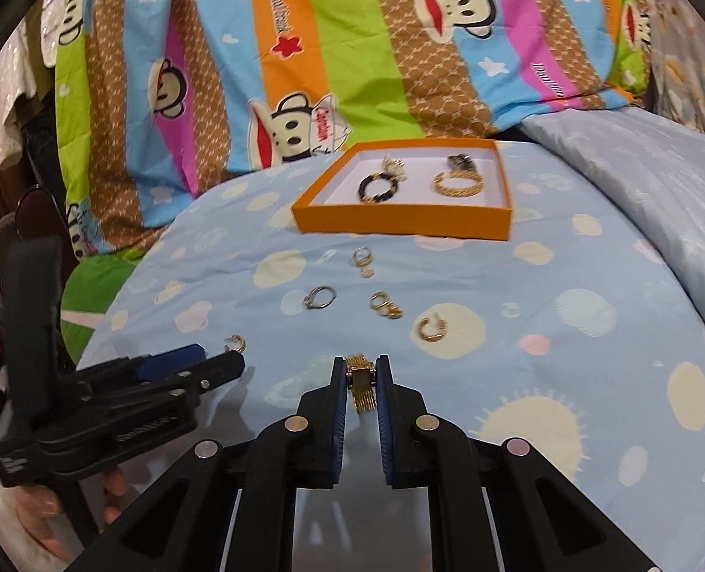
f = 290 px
Of the spot at pixel (568, 137) and the spot at pixel (430, 368), the more distant from the viewpoint is the spot at pixel (568, 137).
Of the spot at pixel (329, 437) and the spot at pixel (282, 106), the more distant from the viewpoint is the spot at pixel (282, 106).
Of the spot at pixel (205, 411) and the spot at pixel (276, 436), the more distant from the viewpoint is the spot at pixel (205, 411).
Straight-line distance, the spot at pixel (568, 137) to the spot at pixel (430, 368): 41.0 centimeters.
The distance from the spot at pixel (329, 437) to the spot at pixel (282, 106) is 61.1 centimeters.
